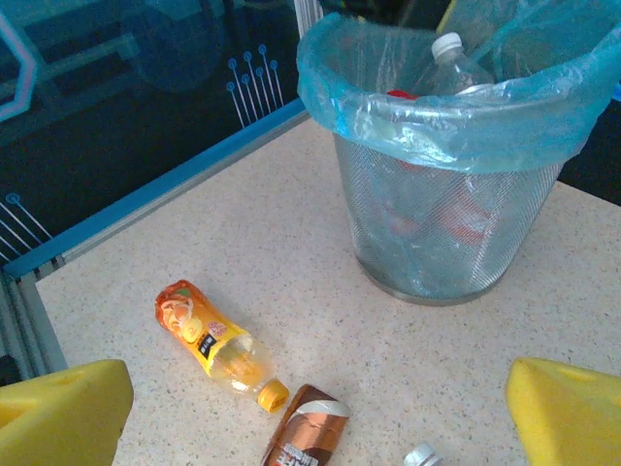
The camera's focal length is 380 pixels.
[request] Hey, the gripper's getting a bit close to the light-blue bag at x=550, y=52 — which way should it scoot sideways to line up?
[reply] right
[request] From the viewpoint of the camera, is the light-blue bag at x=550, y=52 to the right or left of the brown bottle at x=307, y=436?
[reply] right
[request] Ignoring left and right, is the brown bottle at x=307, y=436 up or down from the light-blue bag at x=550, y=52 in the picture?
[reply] down
